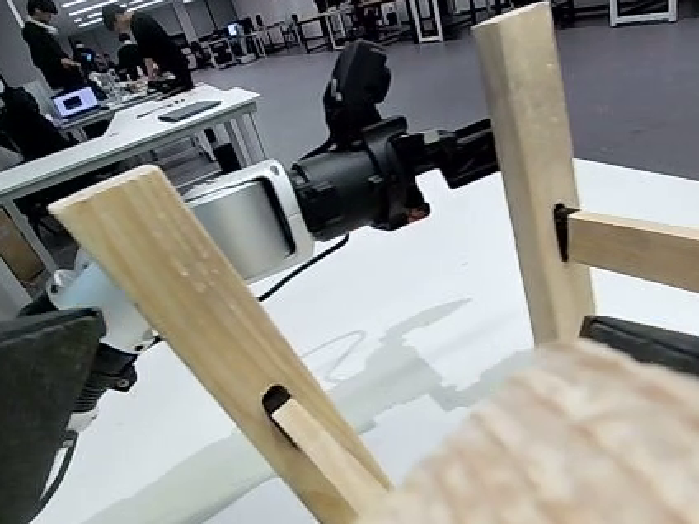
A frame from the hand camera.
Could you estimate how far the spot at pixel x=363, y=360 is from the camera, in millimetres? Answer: 443 mm
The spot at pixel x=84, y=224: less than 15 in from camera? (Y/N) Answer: Y
